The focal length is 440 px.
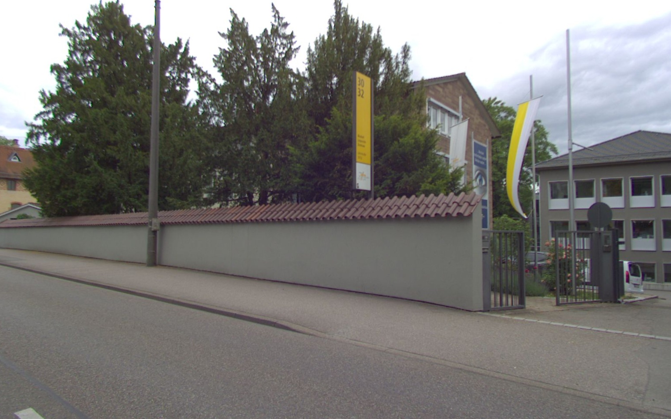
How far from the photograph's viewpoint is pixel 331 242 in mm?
10125

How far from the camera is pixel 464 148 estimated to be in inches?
644

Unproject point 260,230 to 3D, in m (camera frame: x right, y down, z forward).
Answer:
(-2.01, 0.56, 11.69)

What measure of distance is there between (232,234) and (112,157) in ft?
38.3

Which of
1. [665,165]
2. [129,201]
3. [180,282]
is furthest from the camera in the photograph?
[665,165]

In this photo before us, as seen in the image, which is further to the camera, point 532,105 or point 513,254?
point 532,105

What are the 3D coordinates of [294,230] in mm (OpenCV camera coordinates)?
(-1029, 518, 10883)

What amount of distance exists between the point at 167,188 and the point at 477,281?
1911 cm

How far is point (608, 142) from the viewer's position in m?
43.0

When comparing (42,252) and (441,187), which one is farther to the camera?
(42,252)

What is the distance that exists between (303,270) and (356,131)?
3.65 m

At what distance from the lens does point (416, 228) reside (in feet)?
28.6

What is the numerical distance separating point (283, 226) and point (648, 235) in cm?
3825

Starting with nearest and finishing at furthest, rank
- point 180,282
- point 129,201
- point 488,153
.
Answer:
point 180,282 → point 129,201 → point 488,153

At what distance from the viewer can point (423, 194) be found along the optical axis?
30.2 feet

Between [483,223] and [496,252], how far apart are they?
919mm

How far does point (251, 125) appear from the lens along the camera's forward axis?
53.0ft

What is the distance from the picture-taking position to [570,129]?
12.0m

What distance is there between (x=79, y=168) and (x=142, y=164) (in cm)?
482

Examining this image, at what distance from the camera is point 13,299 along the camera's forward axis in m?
8.63

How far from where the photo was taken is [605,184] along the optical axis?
42.5 metres

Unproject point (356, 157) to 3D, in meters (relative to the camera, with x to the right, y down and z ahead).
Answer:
(0.47, -1.13, 9.81)

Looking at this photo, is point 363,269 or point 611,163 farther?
point 611,163
